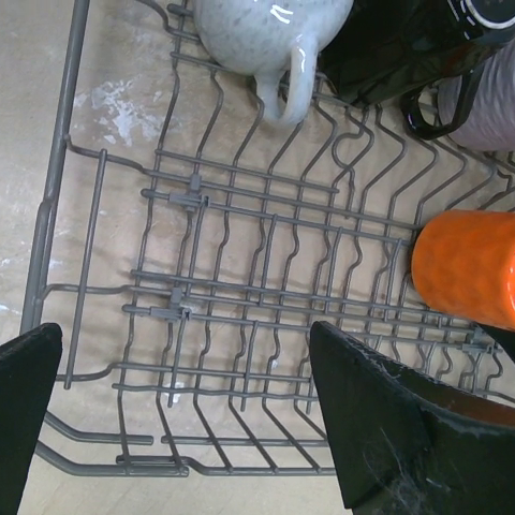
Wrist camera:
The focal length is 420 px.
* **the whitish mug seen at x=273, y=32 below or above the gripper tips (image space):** above
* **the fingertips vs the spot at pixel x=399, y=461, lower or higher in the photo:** higher
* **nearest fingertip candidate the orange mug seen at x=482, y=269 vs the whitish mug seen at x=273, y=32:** the whitish mug
